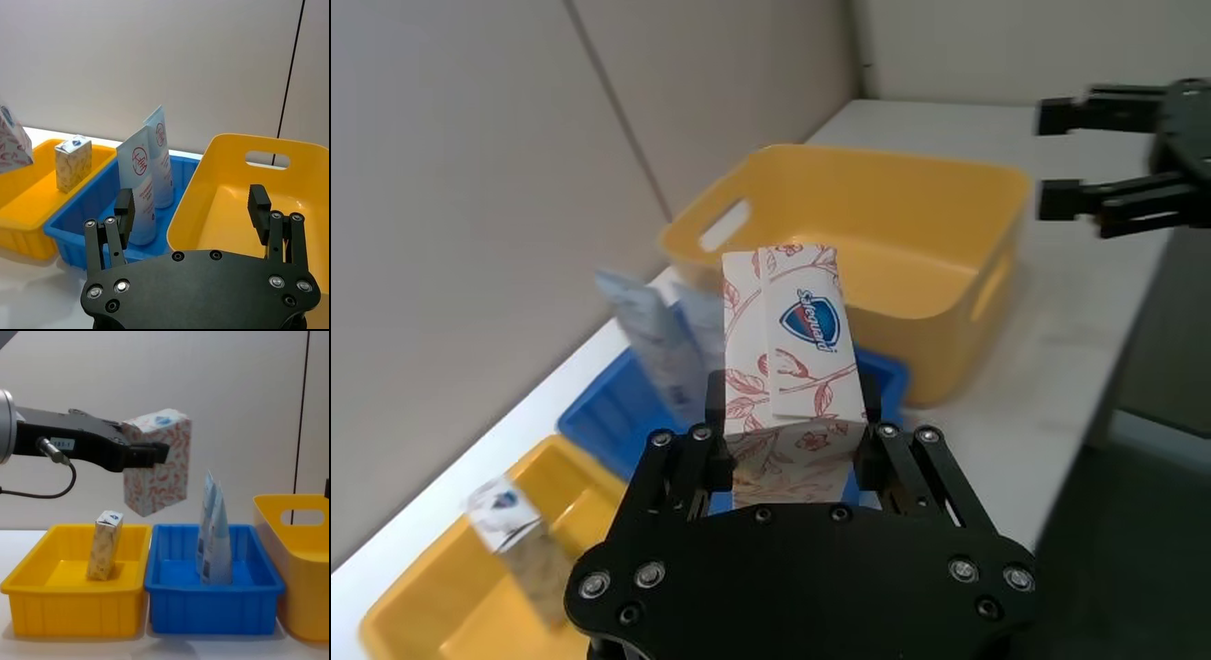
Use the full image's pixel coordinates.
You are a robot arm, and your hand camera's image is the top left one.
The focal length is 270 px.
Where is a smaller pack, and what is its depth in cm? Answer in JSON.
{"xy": [73, 162], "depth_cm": 46.5}
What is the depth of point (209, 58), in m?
0.511
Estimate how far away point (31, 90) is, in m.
0.705
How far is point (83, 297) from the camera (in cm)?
10.7
